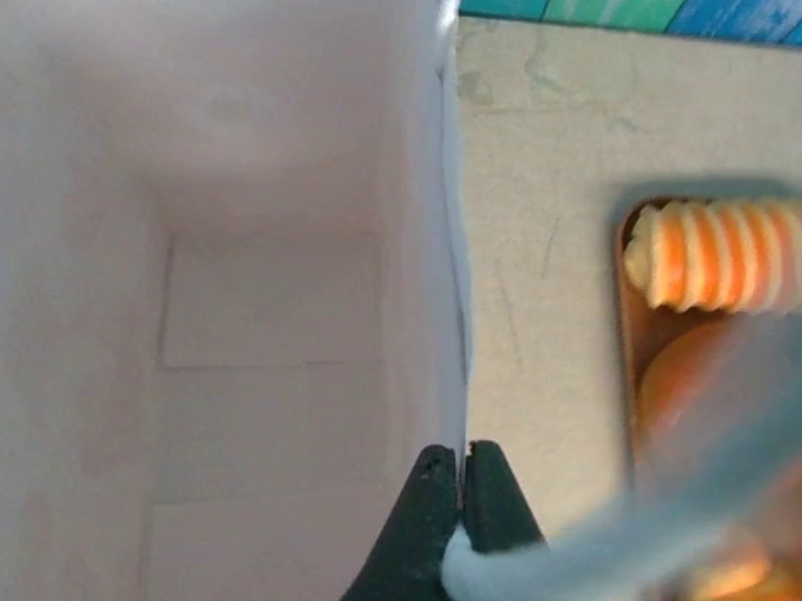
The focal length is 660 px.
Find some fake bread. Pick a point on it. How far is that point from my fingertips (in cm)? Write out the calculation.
Where the fingertips would meet: pixel (459, 477), depth ≈ 9.5 cm
Fake bread: pixel (747, 256), depth ≈ 35.8 cm
Forward = object depth - fingertip depth = 35.8 - 9.5 = 26.3 cm
Right of the fingertips ≈ 16.0 cm
Down from the fingertips ≈ -2.9 cm
Straight-line distance = √(forward² + right² + down²) = √(26.3² + 16.0² + (-2.9)²) = 30.9 cm
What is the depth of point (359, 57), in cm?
23.0
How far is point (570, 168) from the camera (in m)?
0.410
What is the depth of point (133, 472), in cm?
29.0
